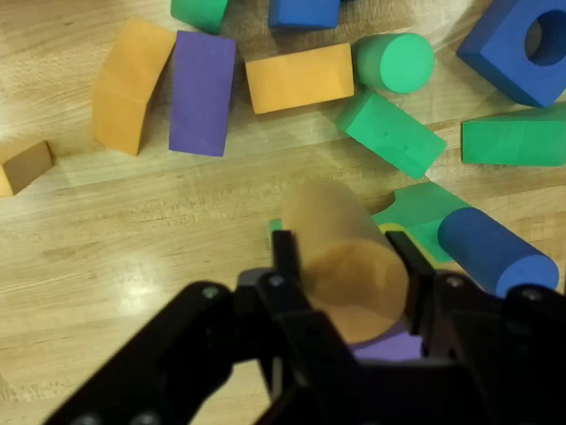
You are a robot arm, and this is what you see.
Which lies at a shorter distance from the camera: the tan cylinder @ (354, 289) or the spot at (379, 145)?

tan cylinder @ (354, 289)

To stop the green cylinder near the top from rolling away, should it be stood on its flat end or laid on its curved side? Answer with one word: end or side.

end

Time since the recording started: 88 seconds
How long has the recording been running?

88 seconds

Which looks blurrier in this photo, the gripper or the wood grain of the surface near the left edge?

the gripper

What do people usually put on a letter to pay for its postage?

a stamp

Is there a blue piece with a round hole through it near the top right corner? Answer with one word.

yes

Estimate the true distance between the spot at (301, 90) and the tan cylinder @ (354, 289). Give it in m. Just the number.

0.201

